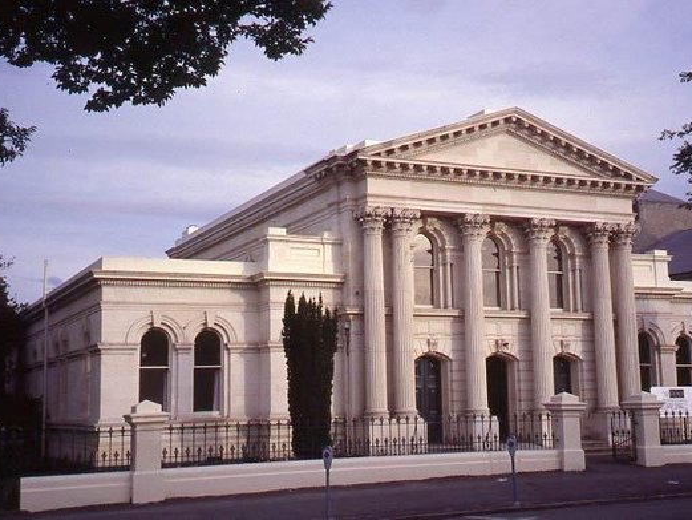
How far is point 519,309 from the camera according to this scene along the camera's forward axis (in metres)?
33.4

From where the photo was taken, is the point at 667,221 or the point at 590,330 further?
the point at 667,221

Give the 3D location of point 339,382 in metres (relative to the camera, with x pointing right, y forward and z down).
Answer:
(-0.22, 30.56, 4.01)

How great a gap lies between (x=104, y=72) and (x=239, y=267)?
2036cm

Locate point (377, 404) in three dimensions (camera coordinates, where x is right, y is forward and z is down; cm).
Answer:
(102, 2963, 461)

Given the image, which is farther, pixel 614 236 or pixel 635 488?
pixel 614 236

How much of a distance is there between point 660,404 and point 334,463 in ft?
32.3

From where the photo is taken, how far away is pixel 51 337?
37170mm

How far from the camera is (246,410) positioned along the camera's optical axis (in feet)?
99.2

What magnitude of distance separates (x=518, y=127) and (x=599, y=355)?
876cm

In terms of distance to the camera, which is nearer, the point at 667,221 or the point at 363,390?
the point at 363,390

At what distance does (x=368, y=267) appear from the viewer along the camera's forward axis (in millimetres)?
30320

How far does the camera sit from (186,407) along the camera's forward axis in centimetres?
2952

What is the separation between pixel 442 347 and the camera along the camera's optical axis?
3174 cm

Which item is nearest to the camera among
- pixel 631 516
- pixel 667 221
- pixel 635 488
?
pixel 631 516

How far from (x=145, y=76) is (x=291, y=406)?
1693 centimetres

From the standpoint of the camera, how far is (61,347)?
34.9m

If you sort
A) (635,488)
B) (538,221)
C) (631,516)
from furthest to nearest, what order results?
(538,221), (635,488), (631,516)

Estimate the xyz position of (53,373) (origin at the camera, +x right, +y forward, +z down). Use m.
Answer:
(-11.35, 36.41, 4.39)

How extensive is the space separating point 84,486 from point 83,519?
1.76 m

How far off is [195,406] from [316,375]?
6.04 m

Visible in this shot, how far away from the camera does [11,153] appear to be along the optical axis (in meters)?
12.1

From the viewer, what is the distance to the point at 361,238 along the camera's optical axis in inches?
1218
